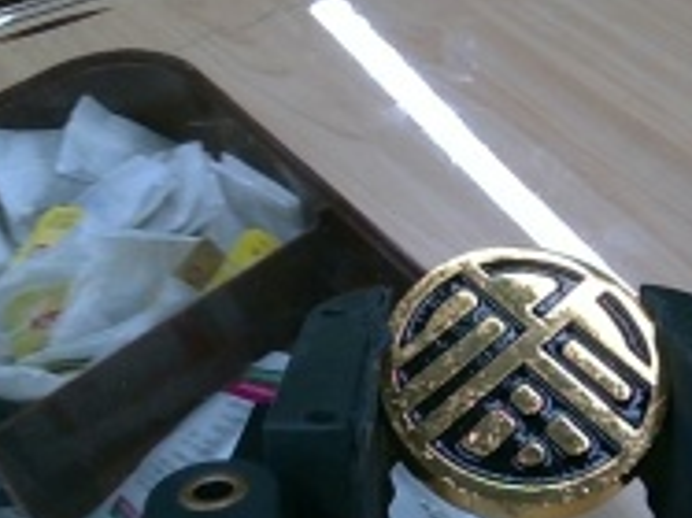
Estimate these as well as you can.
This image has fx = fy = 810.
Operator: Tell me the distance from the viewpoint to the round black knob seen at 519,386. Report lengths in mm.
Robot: Estimated at 86mm.
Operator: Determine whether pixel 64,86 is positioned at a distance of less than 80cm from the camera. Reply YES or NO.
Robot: YES.
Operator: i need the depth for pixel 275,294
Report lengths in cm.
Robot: Approximately 27.9cm.
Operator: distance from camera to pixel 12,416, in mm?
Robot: Around 243mm.
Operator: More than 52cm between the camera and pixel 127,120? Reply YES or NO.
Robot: NO.
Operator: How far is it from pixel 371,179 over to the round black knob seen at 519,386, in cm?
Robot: Looks like 27.6cm.
